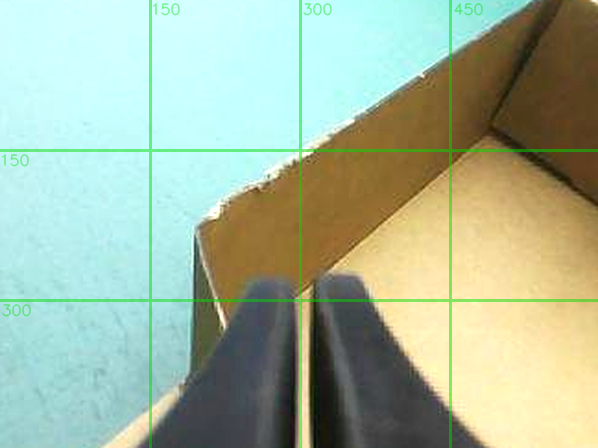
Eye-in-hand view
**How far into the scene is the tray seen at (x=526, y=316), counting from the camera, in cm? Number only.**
46.9

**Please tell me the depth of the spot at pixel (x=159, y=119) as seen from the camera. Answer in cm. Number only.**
53.8

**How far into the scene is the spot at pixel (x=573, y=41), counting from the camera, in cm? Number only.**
48.7

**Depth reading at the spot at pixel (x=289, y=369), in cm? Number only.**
9.8

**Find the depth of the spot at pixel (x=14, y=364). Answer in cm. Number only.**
42.1

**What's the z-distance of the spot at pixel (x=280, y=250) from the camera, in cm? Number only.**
38.6

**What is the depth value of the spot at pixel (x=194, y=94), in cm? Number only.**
55.8

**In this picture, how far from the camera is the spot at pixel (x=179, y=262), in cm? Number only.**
47.3

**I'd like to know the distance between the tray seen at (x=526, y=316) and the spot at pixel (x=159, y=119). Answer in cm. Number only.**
23.5

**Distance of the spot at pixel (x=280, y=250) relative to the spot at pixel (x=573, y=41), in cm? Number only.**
21.6

